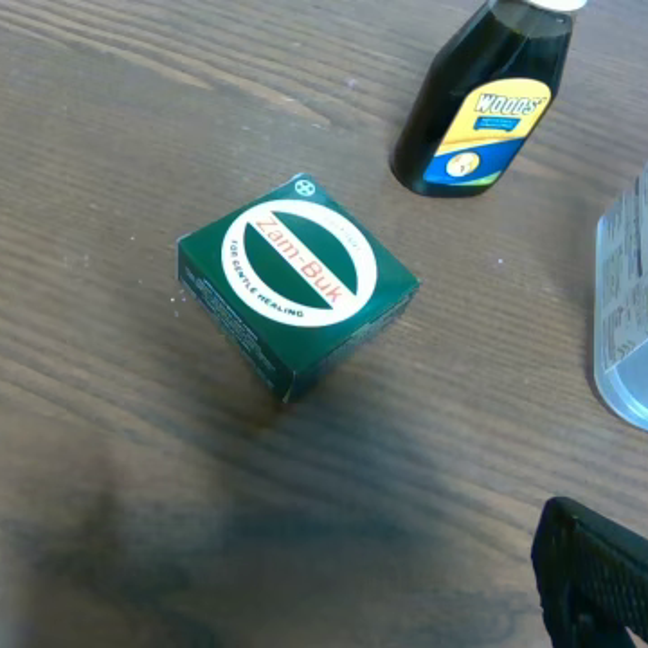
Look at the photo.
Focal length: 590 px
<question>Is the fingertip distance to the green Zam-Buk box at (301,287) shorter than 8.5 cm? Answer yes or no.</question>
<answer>No.</answer>
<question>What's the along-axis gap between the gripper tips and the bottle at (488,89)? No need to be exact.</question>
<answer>0.17 m.</answer>
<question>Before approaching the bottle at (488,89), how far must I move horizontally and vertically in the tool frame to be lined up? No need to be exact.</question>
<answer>Right: 0.09 m; up: 0.06 m.</answer>
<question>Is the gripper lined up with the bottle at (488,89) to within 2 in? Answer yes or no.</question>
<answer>No.</answer>
